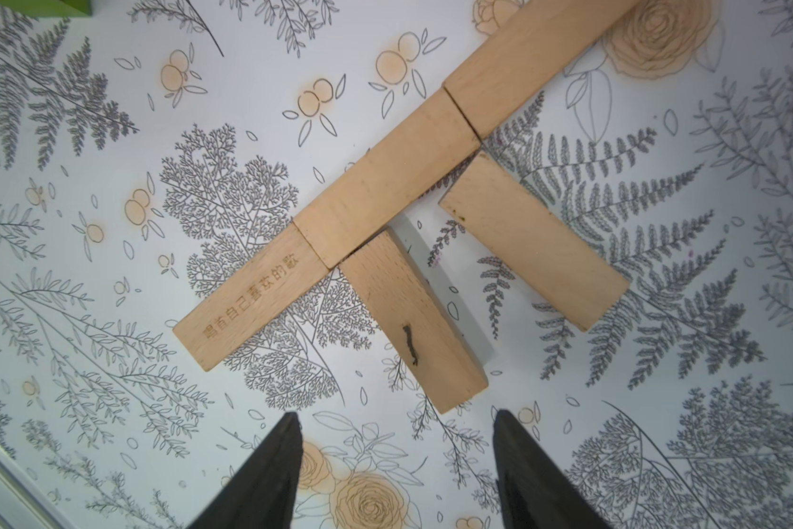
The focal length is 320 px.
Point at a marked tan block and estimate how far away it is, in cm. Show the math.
Position in the image: (497, 210)
Edge pixels: (460, 177), (607, 309)
Apparent span = √((607 - 460)² + (309 - 177)²) = 198 px
Physical span ≈ 7.4 cm
Depth = focal length · physical span / apparent span = 320 · 7.4 / 198 = 12.0 cm
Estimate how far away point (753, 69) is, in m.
0.117
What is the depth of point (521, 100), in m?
0.113
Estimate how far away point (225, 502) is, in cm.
6.2
